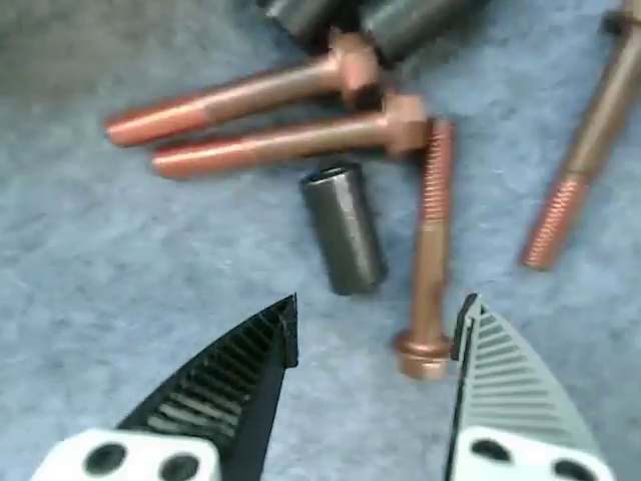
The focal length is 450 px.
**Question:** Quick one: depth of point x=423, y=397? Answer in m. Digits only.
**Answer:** 0.148

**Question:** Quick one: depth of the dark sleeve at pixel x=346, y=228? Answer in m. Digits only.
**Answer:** 0.118

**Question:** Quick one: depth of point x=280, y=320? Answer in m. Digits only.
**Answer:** 0.114

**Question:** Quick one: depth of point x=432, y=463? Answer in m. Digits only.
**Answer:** 0.155

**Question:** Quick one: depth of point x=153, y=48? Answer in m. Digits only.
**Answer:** 0.121

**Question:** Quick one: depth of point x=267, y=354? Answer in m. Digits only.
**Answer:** 0.103

